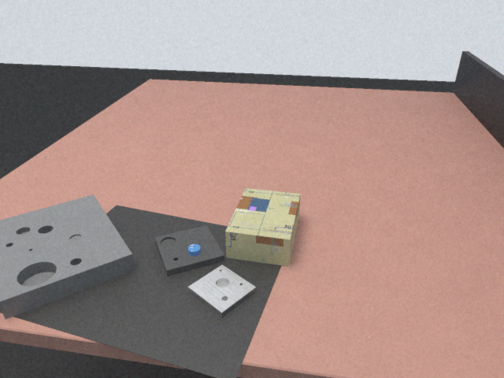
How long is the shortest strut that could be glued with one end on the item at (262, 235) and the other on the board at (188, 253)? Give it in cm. Approx. 0.5 cm
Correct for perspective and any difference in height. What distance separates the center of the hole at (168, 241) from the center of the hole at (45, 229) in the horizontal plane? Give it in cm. Approx. 20.6 cm
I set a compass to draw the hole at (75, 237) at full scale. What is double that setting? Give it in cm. Approx. 1.8 cm
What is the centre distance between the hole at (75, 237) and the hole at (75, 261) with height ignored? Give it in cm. Approx. 6.6 cm
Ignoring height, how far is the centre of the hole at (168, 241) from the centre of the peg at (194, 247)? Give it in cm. Approx. 5.6 cm
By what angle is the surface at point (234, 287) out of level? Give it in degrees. Approx. 0 deg
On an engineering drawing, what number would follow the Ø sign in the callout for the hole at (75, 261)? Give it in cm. Approx. 1.7 cm
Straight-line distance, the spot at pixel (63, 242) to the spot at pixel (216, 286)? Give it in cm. Approx. 26.4 cm
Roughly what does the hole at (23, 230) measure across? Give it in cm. Approx. 2.2 cm
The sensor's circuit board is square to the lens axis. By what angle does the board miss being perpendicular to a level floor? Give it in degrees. Approx. 30 deg
